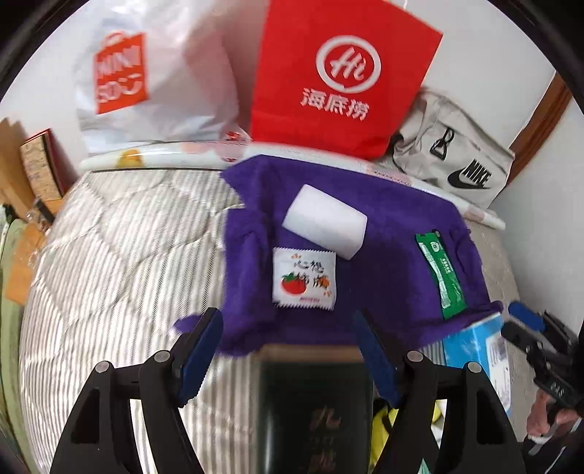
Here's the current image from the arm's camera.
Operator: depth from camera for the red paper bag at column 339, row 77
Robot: roughly 220 mm
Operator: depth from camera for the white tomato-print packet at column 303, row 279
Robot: roughly 208 mm
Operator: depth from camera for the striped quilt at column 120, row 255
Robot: roughly 192 mm
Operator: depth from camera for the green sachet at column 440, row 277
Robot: roughly 251 mm
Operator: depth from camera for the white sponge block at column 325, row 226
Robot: roughly 218 mm
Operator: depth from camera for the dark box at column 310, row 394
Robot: roughly 117 mm
